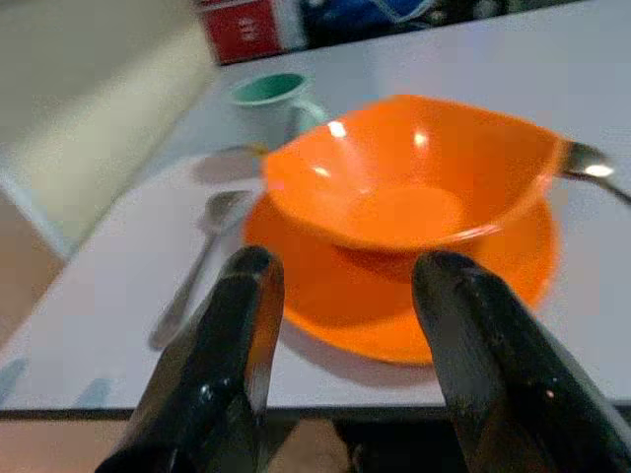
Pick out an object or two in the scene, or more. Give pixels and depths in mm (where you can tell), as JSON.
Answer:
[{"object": "white worktop", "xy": [118, 346], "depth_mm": 281}, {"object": "metal spoon", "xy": [192, 272], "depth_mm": 325}, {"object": "flat orange plate", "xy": [394, 286]}, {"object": "glossy orange bowl", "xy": [414, 172], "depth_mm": 342}]

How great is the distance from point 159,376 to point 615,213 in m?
0.32

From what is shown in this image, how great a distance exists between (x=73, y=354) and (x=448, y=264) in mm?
294

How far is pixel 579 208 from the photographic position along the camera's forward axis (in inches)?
11.24

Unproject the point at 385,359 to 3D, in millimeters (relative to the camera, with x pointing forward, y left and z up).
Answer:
(213, -37, -67)

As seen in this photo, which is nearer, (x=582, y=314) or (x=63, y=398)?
(x=582, y=314)

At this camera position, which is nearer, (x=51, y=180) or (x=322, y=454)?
(x=51, y=180)

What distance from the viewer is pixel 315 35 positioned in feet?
2.79

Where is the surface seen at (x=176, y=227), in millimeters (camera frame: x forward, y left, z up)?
(382, 133, 6)

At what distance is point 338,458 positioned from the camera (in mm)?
858

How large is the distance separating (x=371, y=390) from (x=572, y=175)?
9.36 inches

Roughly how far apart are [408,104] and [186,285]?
0.24 m

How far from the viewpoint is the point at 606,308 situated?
22.4 centimetres

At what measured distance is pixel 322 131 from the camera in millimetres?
341

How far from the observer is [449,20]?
84.7 centimetres

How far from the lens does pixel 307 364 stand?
0.775 feet

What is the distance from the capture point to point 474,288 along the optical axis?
0.07 m

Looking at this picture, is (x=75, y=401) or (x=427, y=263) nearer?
(x=427, y=263)
